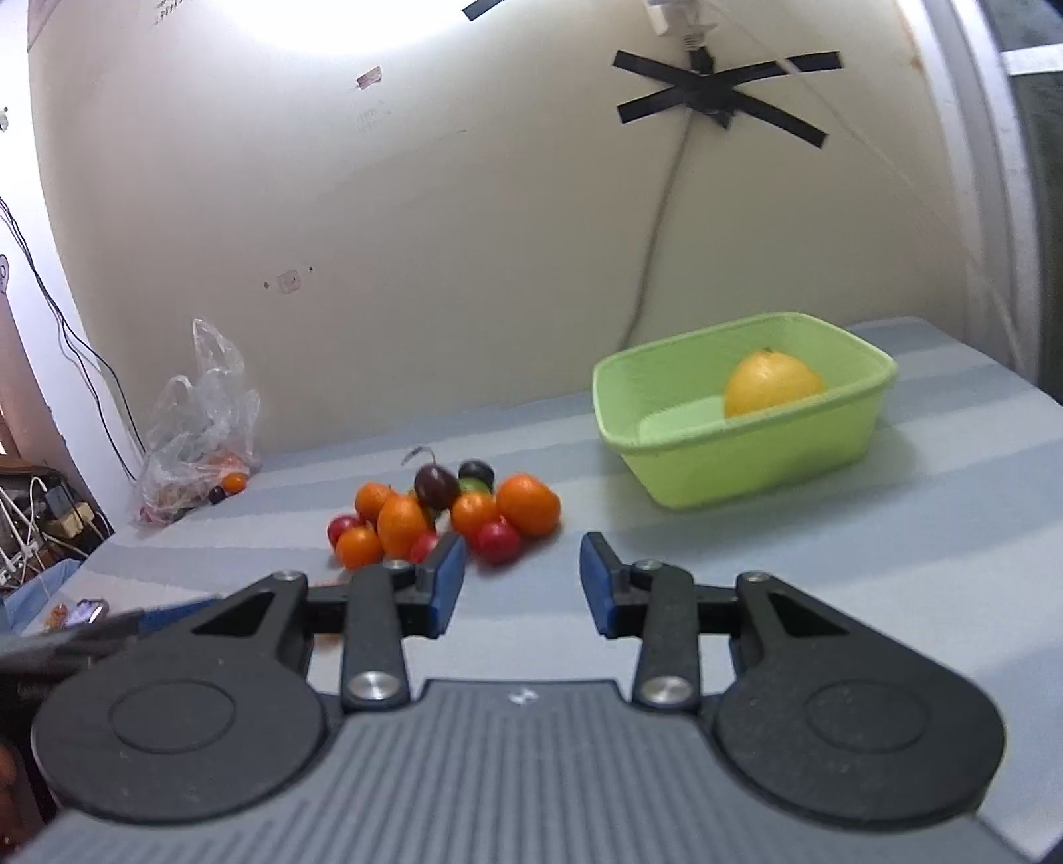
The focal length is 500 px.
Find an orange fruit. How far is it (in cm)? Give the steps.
Location: (529, 505)
Opposite edges: (504, 481), (553, 530)
Size in the image = √((553 − 504)² + (530 − 481)²) = 69 px
Physical size ≈ 4.0 cm
Depth = focal length × physical size ÷ size in the image = 500 × 4.0 ÷ 69 = 29.0 cm
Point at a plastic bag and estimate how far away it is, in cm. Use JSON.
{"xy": [200, 430], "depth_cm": 58.4}
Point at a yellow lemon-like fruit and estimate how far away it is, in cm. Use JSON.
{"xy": [769, 379], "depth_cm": 24.3}
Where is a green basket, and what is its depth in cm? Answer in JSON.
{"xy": [658, 394], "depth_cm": 38.3}
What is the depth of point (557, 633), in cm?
21.2
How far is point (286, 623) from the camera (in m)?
0.070
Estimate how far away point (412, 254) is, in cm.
49.8
